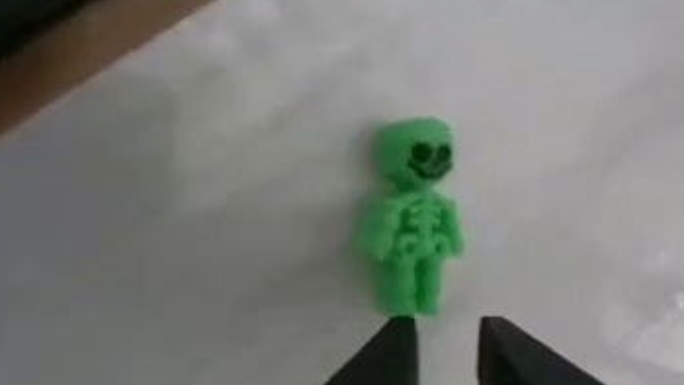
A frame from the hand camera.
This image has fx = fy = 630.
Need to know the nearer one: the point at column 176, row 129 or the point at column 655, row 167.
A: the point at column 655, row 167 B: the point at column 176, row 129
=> B
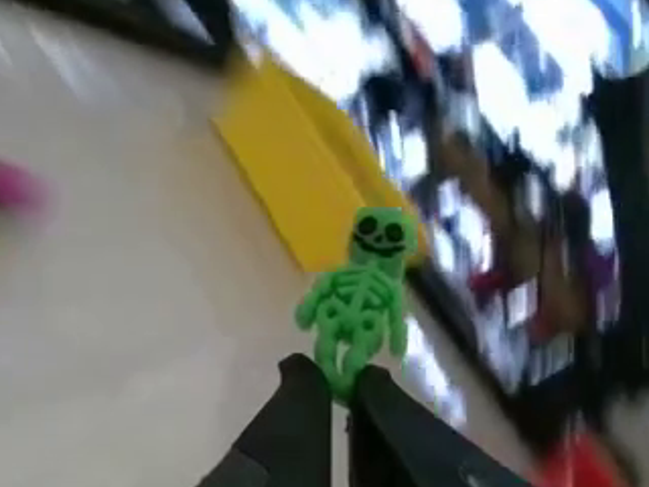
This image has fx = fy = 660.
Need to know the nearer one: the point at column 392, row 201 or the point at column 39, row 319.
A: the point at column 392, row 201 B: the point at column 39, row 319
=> B
